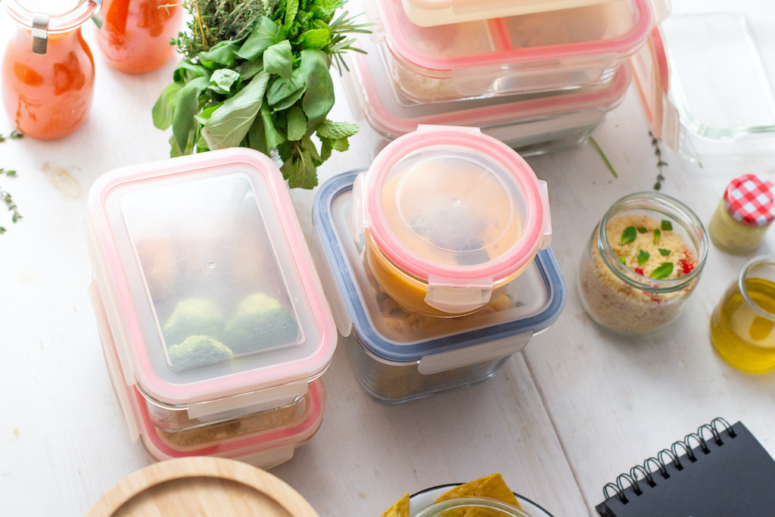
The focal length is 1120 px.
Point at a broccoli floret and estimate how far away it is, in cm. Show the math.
Position in the image: (259, 325)
Endpoints: (224, 333), (294, 317)
Size in pixels = √((294 - 224)² + (333 - 317)²) = 72 px
Real size ≈ 4.7 cm
Depth = focal length × real size / size in pixels = 1120 × 4.7 / 72 = 73.1 cm
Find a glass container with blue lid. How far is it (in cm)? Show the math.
Position in the image: (416, 336)
Endpoints: (319, 271), (518, 350)
Size in pixels = √((518 - 319)² + (350 - 271)²) = 214 px
Real size ≈ 15.6 cm
Depth = focal length × real size / size in pixels = 1120 × 15.6 / 214 = 81.6 cm
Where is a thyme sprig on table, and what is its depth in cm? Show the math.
Position in the image: (658, 161)
Endpoints: (653, 133), (661, 188)
Size in pixels = √((661 - 653)² + (188 - 133)²) = 56 px
Real size ≈ 4.8 cm
Depth = focal length × real size / size in pixels = 1120 × 4.8 / 56 = 96.0 cm
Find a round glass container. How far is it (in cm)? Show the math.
Position in the image: (449, 219)
Endpoints: (356, 237), (547, 197)
Size in pixels = √((547 - 356)² + (237 - 197)²) = 195 px
Real size ≈ 13.2 cm
Depth = focal length × real size / size in pixels = 1120 × 13.2 / 195 = 75.8 cm
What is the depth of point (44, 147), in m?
0.910
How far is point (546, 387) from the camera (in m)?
0.893
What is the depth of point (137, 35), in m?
0.904
